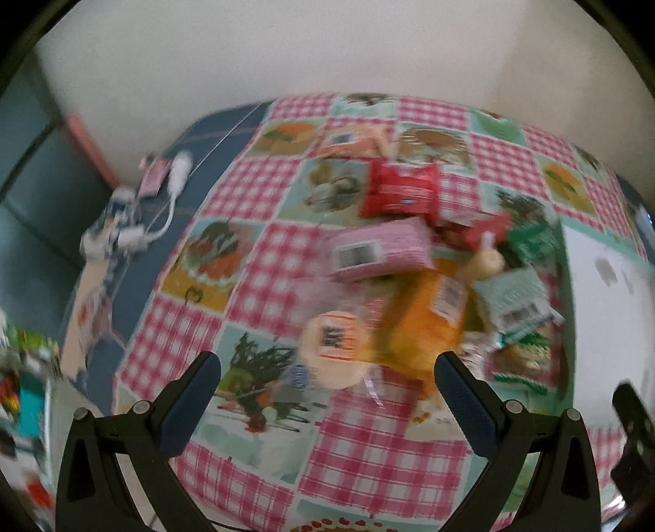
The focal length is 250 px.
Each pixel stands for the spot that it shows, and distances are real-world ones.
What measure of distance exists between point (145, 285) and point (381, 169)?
13.18 inches

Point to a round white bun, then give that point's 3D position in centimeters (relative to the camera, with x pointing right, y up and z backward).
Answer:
(334, 348), at (0.5, -4.5, -16.5)

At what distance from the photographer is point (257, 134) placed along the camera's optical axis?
1.349 ft

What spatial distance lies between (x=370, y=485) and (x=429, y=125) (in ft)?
1.54

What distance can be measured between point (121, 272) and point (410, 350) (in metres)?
0.42

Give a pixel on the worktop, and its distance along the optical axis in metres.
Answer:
(262,286), 0.247 metres

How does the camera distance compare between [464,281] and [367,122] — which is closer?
[464,281]

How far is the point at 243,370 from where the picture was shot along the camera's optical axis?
20.8 cm

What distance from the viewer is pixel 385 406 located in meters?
0.18

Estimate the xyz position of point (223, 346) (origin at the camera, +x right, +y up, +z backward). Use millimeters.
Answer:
(-99, -64, -223)

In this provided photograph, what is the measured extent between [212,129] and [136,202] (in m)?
0.28

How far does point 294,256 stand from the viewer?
25.8cm

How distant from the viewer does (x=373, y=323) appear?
0.17 metres

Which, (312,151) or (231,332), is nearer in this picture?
(231,332)

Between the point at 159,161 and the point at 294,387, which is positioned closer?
the point at 294,387

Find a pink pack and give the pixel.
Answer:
(377, 252)

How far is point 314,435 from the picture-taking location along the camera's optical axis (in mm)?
172

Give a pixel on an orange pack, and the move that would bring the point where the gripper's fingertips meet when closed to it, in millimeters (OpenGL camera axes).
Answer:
(421,327), offset (60, 6, -17)

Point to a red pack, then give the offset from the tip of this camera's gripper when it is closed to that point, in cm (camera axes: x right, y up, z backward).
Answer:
[403, 190], offset (7.8, 12.7, -10.3)

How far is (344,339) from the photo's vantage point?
16.6 centimetres

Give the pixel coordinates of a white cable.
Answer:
(172, 192)

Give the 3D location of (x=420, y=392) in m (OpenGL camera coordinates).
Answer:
(0.068, -0.081, -0.161)

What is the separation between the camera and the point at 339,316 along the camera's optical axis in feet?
0.57
